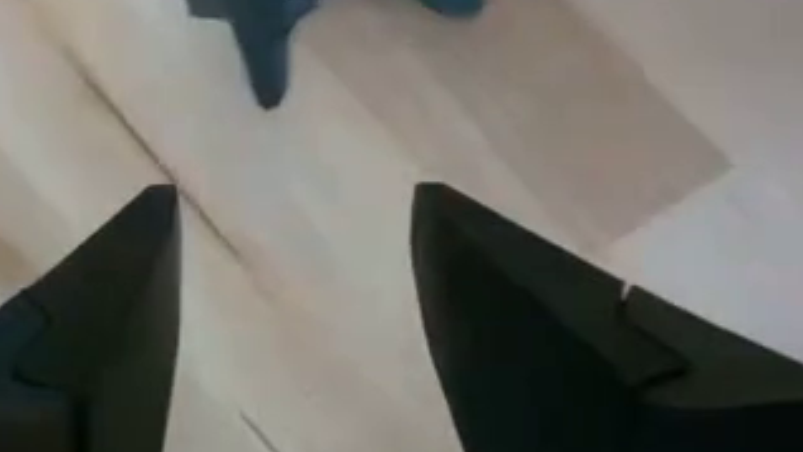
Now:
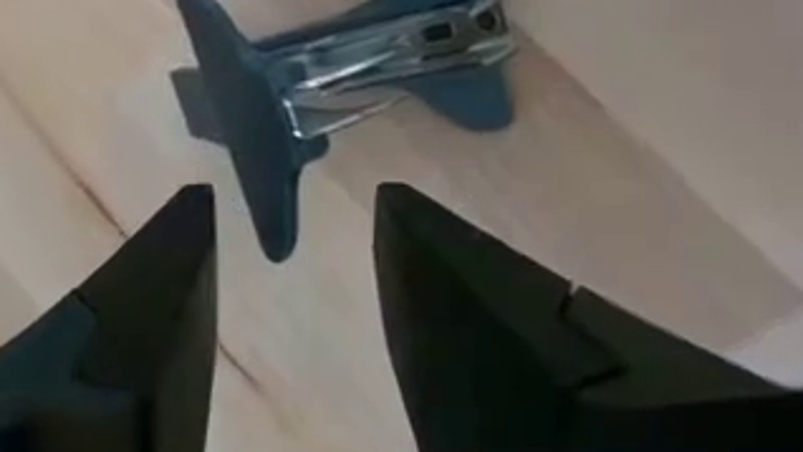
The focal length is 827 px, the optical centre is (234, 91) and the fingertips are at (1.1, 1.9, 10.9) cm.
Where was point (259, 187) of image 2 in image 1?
[254, 46]
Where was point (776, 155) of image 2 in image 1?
[711, 36]
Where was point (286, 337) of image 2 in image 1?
[268, 196]
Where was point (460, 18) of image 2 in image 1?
out of view
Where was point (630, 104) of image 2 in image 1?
out of view
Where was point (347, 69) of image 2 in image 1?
out of view
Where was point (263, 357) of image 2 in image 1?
[243, 225]
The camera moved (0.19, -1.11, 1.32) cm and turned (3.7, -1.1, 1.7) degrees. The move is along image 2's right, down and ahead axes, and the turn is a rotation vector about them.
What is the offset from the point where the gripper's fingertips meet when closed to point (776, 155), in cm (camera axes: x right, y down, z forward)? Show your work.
In image 1: (711, 36)
Lens distortion: small
Corrected for the turn = (711, 36) rotated by (-3.7, 1.1, -1.7) degrees = (730, 75)
Parallax in y = 75 - 155 = -80 px
Pixels from centre = 75 - 91 = -16 px
Depth = (focal length * move down - pixels from centre * move ahead) / parallax = (827 * (-1.11) - (-16) * 1.32) / (-80) = (-917.97 - (-21.12)) / (-80) = -896.85 / (-80) = 11.2 cm
Right of the camera = (x - centre x) * depth / focal length = (776 - 234) * 11.2 / 827 = 7.3 cm
Down from the camera = (y - centre y) * depth / focal length = (155 - 91) * 11.2 / 827 = 0.9 cm
Offset = (right, down, depth) - fingertips = (7.3, 0.9, 11.2) - (1.1, 1.9, 10.9) = (6.2, -1.0, 0.3) cm
Between the fingers? no
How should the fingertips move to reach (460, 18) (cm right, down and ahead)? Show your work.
In image 1: out of view, so can't triangulate
Depth: about 12.4 cm
Right of the camera = (x - centre x) * depth / focal length = (460 - 234) * 12.4 / 827 = 3.4 cm
Down from the camera = (y - centre y) * depth / focal length = (18 - 91) * 12.4 / 827 = -1.1 cm
Offset = (right, down, depth) - fingertips = (3.4, -1.1, 12.4) - (1.1, 1.9, 10.9) = (2.3, -3.0, 1.5) cm
Between the fingers? no
